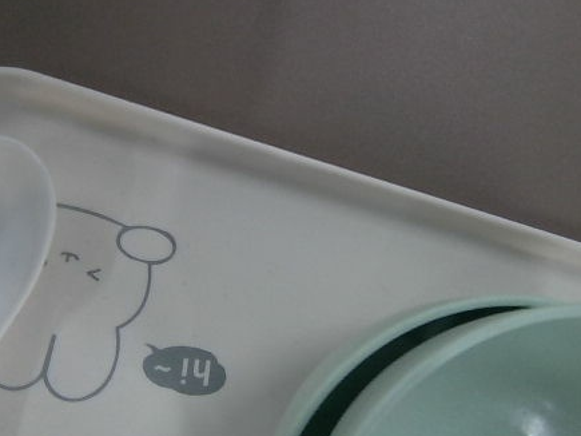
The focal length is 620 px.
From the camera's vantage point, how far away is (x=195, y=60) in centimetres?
20.8

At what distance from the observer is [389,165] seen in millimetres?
225

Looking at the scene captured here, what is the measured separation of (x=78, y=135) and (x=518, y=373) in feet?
0.515

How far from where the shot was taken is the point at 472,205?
23.2cm

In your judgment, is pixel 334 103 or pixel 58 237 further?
pixel 334 103

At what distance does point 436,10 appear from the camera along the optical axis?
0.744 feet

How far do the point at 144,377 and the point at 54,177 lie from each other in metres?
0.073

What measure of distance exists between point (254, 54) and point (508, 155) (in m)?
0.100

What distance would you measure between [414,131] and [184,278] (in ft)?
0.317

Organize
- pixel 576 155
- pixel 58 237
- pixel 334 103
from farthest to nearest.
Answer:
pixel 576 155, pixel 334 103, pixel 58 237

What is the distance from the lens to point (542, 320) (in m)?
0.183

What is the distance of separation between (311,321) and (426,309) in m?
0.040

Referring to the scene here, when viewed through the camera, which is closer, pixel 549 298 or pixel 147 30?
pixel 147 30

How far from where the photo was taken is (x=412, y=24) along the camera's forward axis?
0.225 meters

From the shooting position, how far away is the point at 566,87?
0.239m

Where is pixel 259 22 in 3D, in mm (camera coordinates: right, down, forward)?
(-11, -66, 213)

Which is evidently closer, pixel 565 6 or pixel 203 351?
pixel 203 351

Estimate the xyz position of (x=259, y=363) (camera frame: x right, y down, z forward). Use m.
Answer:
(-0.011, 0.050, 0.214)

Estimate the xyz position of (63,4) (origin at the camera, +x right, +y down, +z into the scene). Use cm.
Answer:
(-7.3, -6.8, 19.8)

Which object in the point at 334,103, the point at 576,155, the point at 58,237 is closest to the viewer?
the point at 58,237

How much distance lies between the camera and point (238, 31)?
8.31 inches

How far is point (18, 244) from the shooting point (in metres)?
0.183

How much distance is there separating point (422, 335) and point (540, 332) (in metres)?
0.039
